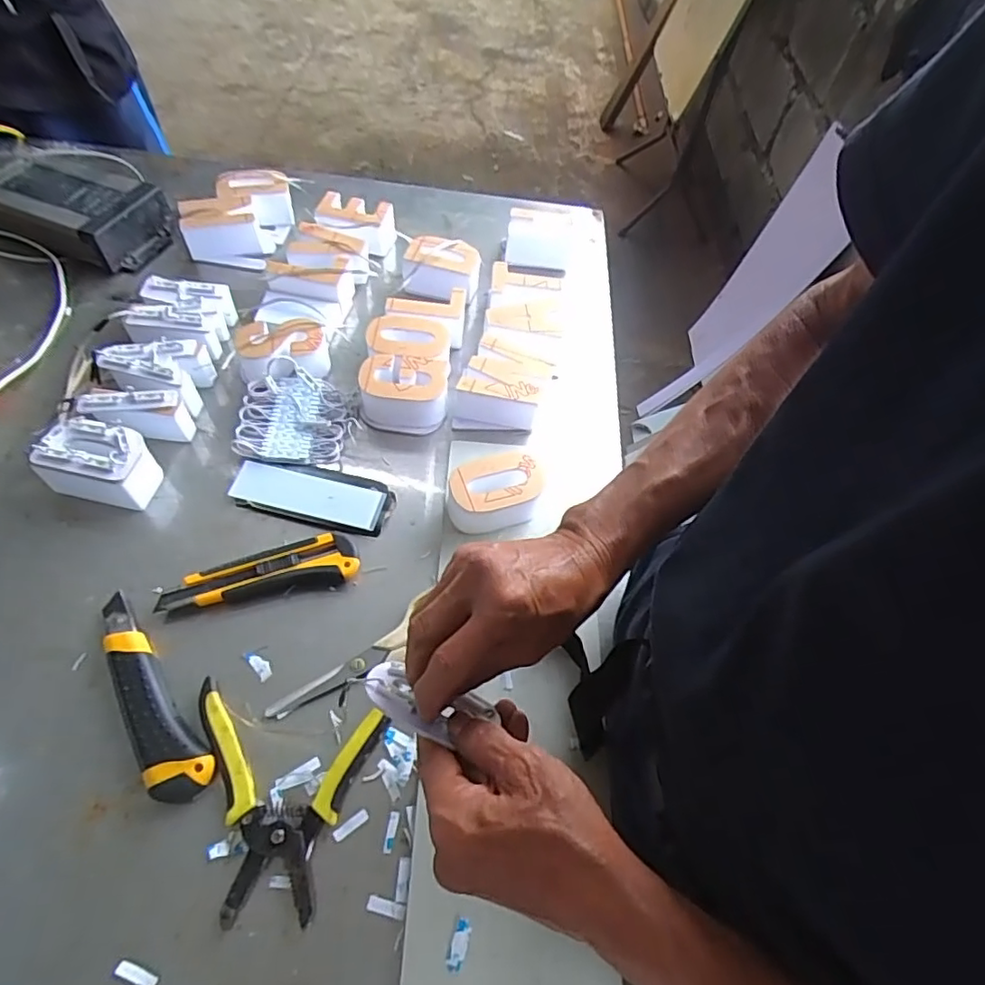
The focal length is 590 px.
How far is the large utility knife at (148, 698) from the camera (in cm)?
43.3
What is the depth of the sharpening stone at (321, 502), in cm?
53.9
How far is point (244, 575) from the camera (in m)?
0.482
